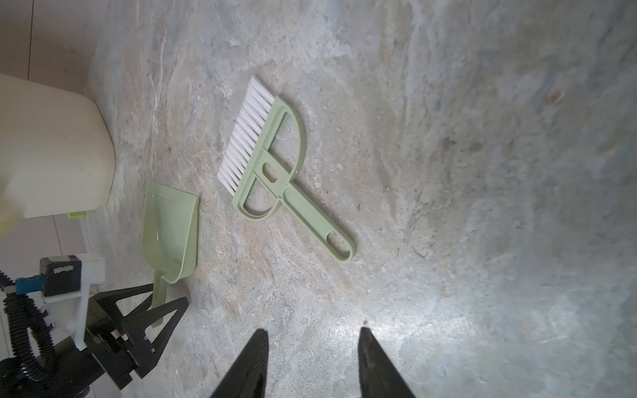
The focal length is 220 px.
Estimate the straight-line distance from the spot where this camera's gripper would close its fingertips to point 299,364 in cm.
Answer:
15.0

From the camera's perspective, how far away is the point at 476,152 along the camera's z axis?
0.122 metres

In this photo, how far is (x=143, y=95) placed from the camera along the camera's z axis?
0.335 metres

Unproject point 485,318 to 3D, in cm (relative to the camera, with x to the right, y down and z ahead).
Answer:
(10.3, 5.6, 12.9)

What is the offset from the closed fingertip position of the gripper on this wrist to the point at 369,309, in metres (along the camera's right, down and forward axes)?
(0.048, 0.016, 0.075)

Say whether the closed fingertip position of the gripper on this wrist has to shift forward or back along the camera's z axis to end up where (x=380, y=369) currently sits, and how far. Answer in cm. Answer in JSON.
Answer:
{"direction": "back", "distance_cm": 2.3}

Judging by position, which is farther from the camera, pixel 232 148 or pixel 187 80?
pixel 187 80

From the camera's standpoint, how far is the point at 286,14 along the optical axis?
0.179 metres

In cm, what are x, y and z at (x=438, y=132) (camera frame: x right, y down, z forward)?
(7.7, -4.5, 13.1)

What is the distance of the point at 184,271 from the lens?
0.303 metres

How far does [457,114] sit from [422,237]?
0.226 feet

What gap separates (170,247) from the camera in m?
0.345

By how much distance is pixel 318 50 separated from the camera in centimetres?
16.7

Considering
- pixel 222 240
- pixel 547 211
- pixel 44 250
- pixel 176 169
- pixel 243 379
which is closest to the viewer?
pixel 243 379

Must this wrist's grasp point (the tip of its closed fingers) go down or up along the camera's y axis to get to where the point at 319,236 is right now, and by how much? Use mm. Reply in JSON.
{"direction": "up", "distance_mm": 34}

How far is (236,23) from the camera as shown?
0.695 feet

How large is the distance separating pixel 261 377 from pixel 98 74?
0.600 metres

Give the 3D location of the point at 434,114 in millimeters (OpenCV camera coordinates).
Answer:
(75, -55, 131)

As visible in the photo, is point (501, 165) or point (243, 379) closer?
point (243, 379)

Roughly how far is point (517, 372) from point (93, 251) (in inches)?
34.35

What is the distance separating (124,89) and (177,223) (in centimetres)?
24.2

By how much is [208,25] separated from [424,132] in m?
0.245

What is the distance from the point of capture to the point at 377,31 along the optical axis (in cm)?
14.3

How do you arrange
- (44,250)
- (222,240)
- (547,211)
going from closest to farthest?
1. (547,211)
2. (222,240)
3. (44,250)

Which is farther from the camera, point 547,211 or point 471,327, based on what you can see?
point 471,327

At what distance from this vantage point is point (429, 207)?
5.44 inches

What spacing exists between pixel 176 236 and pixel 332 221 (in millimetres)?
261
